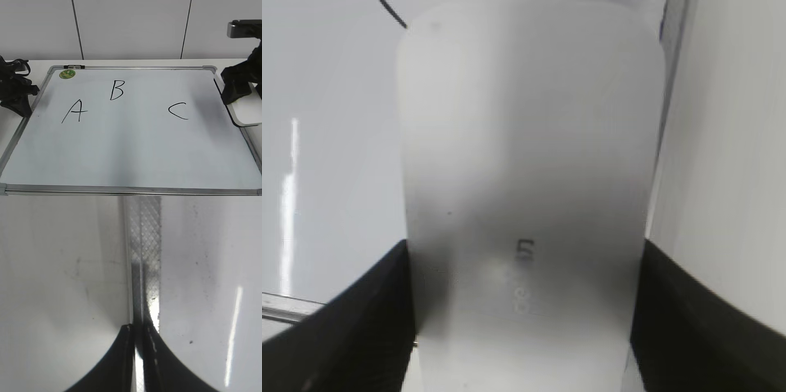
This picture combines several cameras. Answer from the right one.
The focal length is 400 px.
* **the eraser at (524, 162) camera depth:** 9.7 centimetres.
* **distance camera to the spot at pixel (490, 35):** 9.1 centimetres.
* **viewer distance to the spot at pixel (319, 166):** 27.0 centimetres.
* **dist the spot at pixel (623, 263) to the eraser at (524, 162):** 3.7 centimetres.
